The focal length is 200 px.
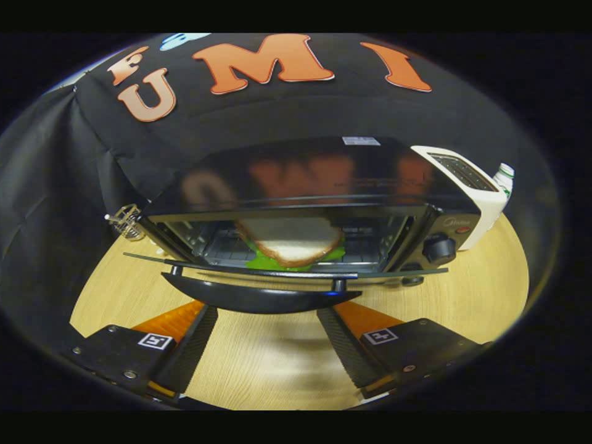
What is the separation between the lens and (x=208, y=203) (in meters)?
0.200

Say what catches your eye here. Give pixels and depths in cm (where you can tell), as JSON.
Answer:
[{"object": "curved black handle", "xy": [259, 297]}, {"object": "wooden table", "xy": [259, 364], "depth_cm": 20.8}, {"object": "wire whisk", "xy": [127, 222]}, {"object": "white slot toaster", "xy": [471, 185]}, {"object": "black toaster oven", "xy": [308, 178], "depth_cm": 21.3}, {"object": "bottle", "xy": [504, 176]}]

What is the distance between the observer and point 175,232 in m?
0.247

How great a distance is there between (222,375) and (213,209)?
0.887 ft

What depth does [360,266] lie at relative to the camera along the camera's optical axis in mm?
275

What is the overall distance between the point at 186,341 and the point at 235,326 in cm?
22.2

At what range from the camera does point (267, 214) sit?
0.180 meters

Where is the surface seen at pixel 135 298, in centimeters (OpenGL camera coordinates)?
(-35.1, -19.8, -31.5)

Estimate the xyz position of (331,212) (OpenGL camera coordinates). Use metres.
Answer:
(0.030, 0.009, -0.170)

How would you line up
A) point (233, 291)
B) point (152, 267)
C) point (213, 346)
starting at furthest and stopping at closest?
point (152, 267) > point (213, 346) > point (233, 291)

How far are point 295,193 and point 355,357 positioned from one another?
15.9cm

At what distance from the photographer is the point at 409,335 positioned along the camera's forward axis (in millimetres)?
71

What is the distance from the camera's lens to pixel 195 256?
11.45 inches

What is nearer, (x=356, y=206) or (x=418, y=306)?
(x=356, y=206)

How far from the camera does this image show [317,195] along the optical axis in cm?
18.2

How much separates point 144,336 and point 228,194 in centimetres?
17.7

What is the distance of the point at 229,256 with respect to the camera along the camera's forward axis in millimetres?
330

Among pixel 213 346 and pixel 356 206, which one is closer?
pixel 356 206
